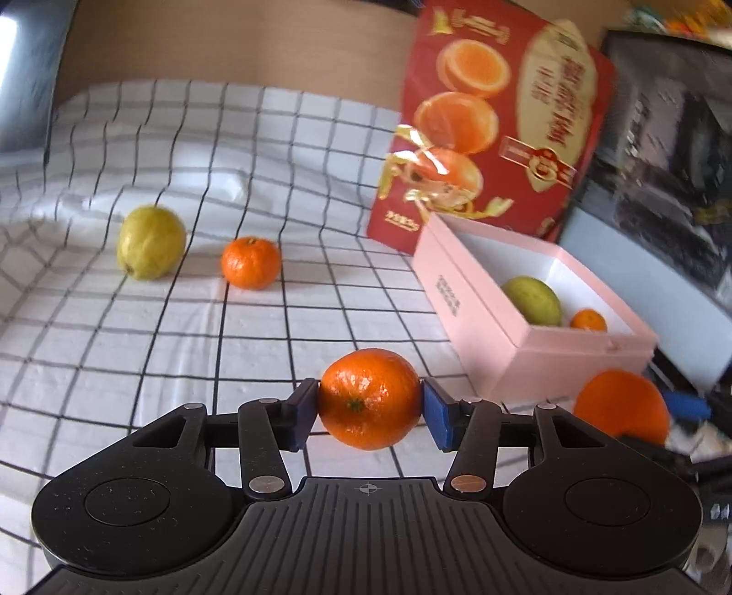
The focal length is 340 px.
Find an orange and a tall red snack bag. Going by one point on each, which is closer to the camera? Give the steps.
Orange: pixel (369, 397), depth ≈ 12.8 cm
Tall red snack bag: pixel (507, 98), depth ≈ 30.8 cm
Comparison: 12.8 < 30.8
Answer: orange
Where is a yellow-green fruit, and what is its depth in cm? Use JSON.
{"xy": [151, 244], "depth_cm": 22.0}
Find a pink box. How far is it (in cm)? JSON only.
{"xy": [514, 360], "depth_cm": 20.0}
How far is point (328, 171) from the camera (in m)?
0.415
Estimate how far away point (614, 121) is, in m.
0.350
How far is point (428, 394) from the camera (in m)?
0.130
